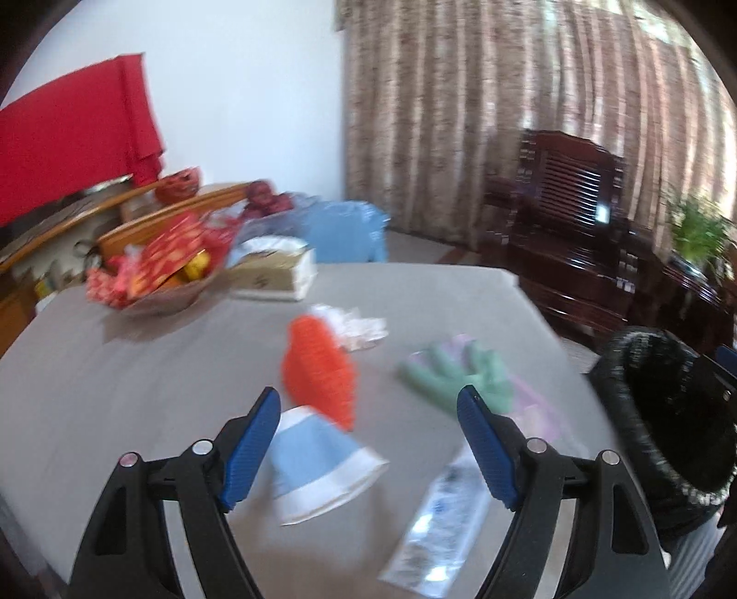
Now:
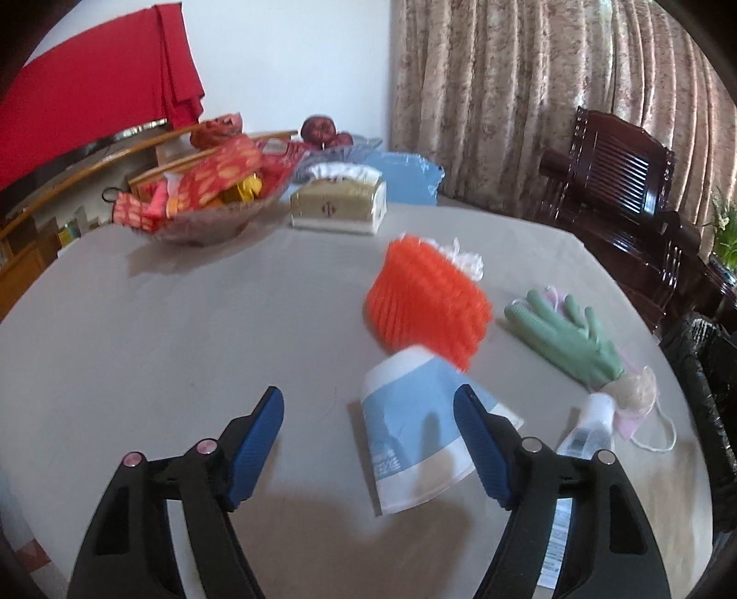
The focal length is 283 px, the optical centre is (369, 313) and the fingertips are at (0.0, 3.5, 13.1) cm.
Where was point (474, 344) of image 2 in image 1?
[346, 403]
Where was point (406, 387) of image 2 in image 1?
[290, 436]
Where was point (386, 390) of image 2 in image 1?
[278, 437]
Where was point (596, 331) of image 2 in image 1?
[494, 372]
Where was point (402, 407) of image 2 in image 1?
[287, 450]
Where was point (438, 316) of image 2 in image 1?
[313, 384]
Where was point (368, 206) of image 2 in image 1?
[293, 277]
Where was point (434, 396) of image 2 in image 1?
[311, 444]
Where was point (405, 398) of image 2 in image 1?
[289, 444]
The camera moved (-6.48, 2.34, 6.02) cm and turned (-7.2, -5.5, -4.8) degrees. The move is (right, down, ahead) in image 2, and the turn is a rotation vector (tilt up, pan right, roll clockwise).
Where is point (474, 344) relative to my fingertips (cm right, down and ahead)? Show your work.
Match in image 1: (346, 403)
Lens distortion: small
Corrected for the turn = (346, 403) rotated by (7.2, 5.5, 4.8) degrees = (368, 364)
Parallax in x = 368 - 474 = -106 px
Pixels from centre = 368 - 369 = -1 px
Depth = (focal length * move right - pixels from centre * move ahead) / parallax = (283 * (-6.48) - (-1) * 6.02) / (-106) = (-1833.84 - (-6.02)) / (-106) = -1827.82 / (-106) = 17.2 cm
Right of the camera ~ 6.8 cm
Down from the camera ~ 2.0 cm
Offset = (right, down, depth) - fingertips = (6.8, 2.0, 17.2) - (0.0, 3.5, 13.1) = (6.8, -1.5, 4.1) cm
Between the fingers? no
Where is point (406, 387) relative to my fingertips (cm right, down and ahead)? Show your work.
Match in image 1: (290, 436)
Lens distortion: too large to triangulate
Depth by eye ~ 14.0 cm
Right of the camera ~ 1.9 cm
Down from the camera ~ 3.8 cm
Offset = (right, down, depth) - fingertips = (1.9, 3.8, 14.0) - (0.0, 3.5, 13.1) = (1.9, 0.3, 0.9) cm
Between the fingers? maybe
